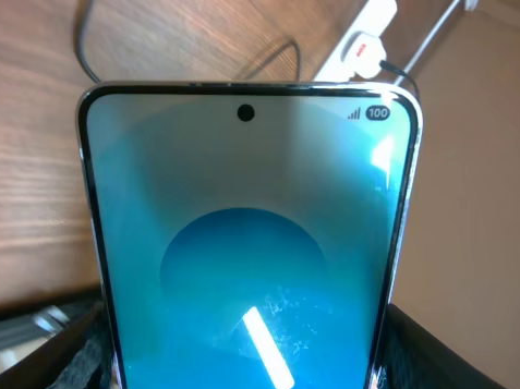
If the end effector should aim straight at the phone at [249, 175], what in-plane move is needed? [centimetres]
right 0.1 cm, up 4.3 cm
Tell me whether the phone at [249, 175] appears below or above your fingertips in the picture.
above
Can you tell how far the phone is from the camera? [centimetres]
approx. 7.5 cm
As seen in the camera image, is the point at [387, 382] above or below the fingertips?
below
